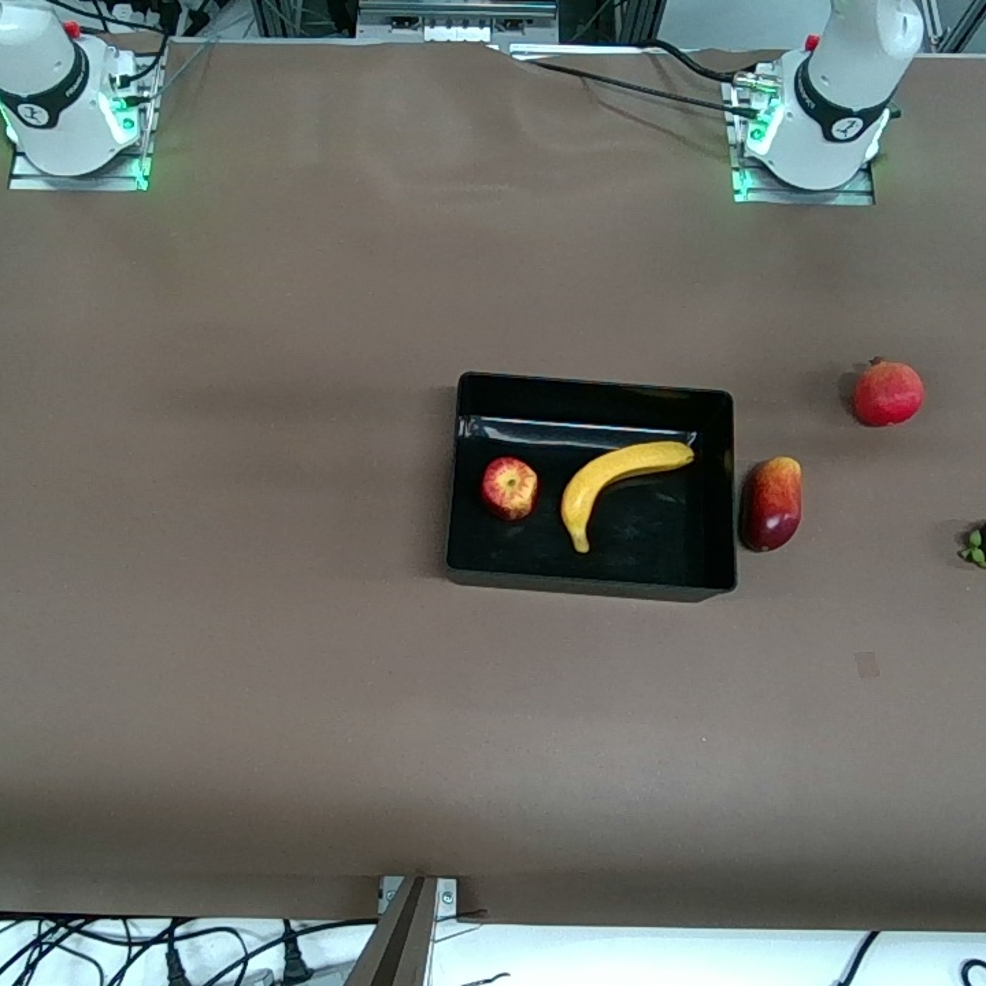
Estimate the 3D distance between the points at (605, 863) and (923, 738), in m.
0.395
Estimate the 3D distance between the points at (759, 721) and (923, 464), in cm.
40.0
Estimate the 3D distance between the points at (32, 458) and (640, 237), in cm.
85.7
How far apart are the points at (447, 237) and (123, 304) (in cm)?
44.7
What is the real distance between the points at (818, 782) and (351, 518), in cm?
61.7
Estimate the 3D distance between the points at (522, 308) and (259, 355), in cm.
35.6
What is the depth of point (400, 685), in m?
1.040
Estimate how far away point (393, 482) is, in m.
1.120
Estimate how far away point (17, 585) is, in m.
1.075
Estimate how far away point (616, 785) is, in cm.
100.3
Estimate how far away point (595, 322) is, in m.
1.190
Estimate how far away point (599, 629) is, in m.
1.061
